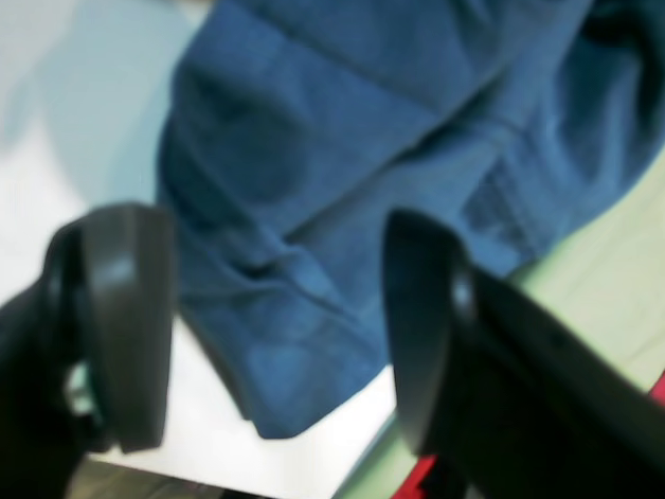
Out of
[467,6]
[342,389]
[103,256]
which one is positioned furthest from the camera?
[342,389]

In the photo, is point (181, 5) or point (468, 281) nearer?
point (468, 281)

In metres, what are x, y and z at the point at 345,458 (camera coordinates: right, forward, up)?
(0.005, 0.247, -0.090)

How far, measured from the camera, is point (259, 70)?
0.14 metres

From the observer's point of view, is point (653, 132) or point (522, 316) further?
point (653, 132)

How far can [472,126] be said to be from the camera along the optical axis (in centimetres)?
15.6

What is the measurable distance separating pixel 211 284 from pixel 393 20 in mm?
81

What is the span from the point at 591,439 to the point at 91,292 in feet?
0.22

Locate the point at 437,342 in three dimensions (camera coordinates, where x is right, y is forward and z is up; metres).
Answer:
(0.016, 0.090, -0.014)

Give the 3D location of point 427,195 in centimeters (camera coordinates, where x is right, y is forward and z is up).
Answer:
(2.5, 16.4, 1.4)

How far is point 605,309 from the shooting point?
11.55 inches

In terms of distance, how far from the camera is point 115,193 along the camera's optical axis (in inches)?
6.02

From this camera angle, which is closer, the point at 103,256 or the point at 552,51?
the point at 103,256

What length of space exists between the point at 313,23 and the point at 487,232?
115 mm

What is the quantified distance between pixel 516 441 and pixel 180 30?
4.86 inches

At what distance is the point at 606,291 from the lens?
285mm

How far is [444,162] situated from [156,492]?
111.8 cm

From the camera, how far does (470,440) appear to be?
3.57 inches

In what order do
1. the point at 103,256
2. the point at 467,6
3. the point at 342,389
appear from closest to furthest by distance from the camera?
the point at 103,256 → the point at 467,6 → the point at 342,389

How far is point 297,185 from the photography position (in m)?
0.15

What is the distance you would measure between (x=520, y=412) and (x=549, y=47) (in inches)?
4.28

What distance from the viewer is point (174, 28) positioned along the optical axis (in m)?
0.15

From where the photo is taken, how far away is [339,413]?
232mm
